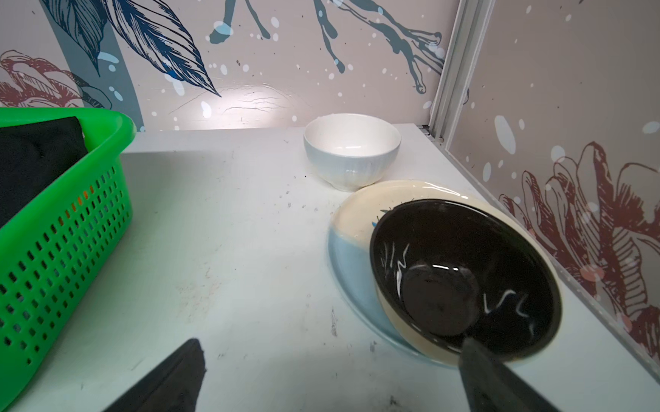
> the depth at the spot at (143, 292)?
About 20.9 cm from the camera.
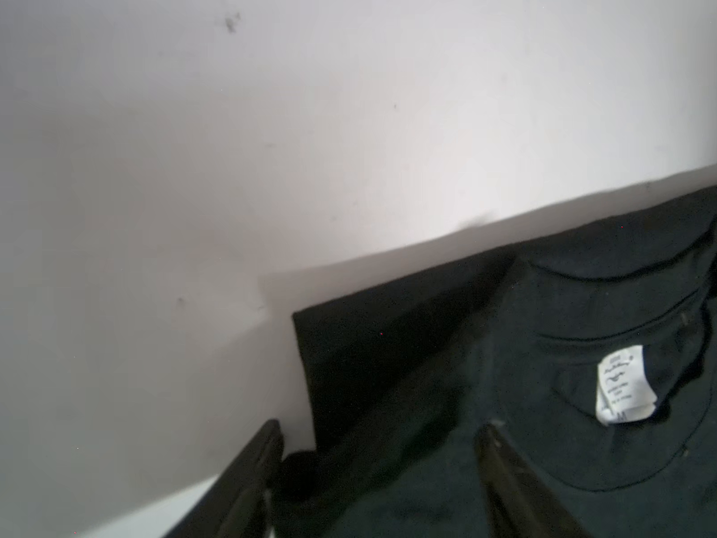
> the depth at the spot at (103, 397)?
About 8.3 cm from the camera.
